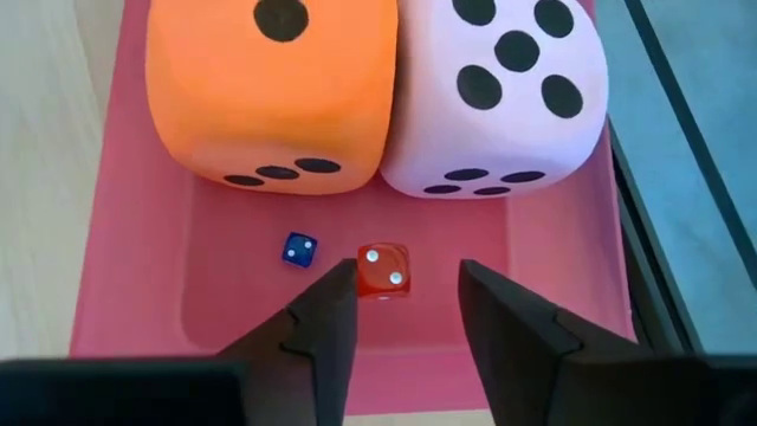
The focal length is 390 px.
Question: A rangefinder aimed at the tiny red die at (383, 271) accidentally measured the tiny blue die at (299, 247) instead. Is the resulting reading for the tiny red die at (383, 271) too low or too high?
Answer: too high

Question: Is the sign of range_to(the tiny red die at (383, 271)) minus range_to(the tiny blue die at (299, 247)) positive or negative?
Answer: negative

